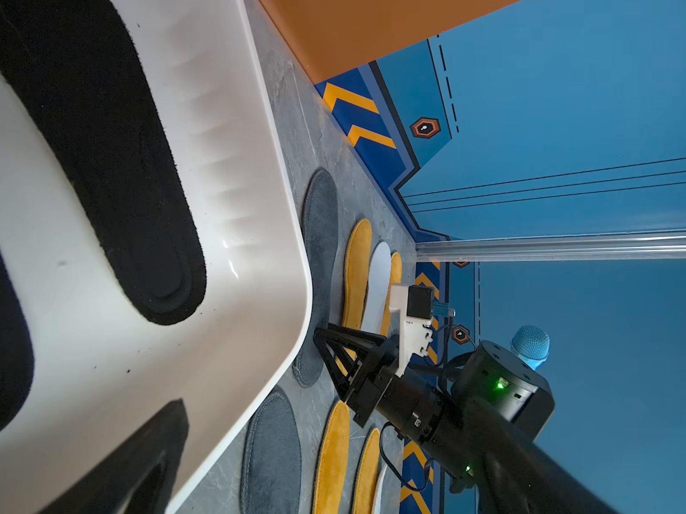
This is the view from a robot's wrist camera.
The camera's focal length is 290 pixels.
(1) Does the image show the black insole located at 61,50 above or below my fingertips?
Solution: above
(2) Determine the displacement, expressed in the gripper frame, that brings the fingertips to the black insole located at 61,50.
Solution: 14.2 centimetres left; 10.9 centimetres up; 11.9 centimetres forward
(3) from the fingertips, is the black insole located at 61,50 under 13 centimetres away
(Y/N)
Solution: N
